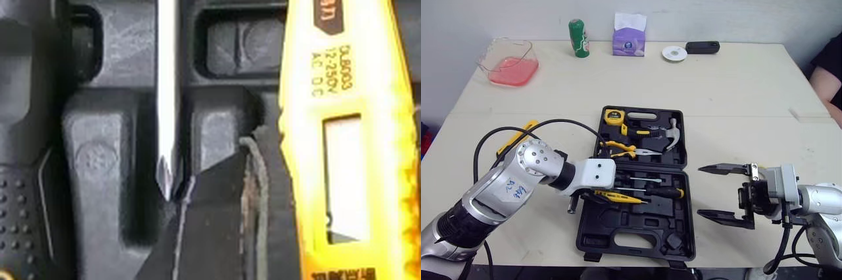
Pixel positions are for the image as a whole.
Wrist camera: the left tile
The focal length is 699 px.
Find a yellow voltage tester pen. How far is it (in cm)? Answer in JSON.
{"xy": [344, 248], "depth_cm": 8.6}
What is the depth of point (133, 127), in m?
0.117
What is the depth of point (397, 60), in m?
0.098
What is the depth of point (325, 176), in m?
0.090
